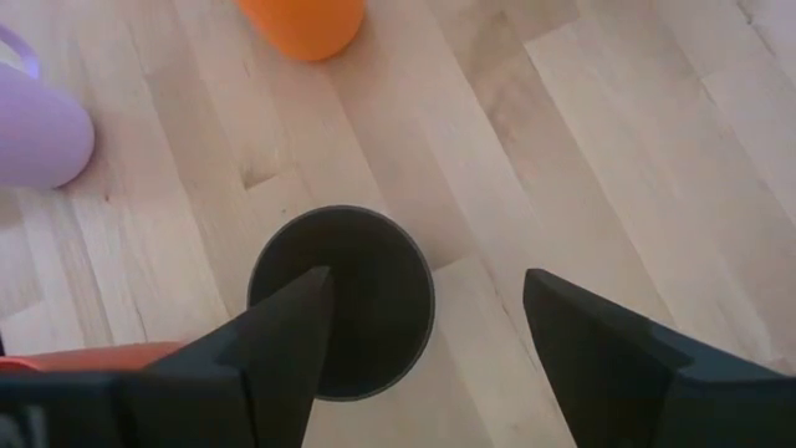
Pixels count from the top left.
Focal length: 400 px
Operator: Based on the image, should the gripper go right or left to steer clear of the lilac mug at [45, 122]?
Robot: right
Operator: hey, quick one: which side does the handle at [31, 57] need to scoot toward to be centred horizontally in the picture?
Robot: right
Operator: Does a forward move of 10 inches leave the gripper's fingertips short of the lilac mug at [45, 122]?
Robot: No
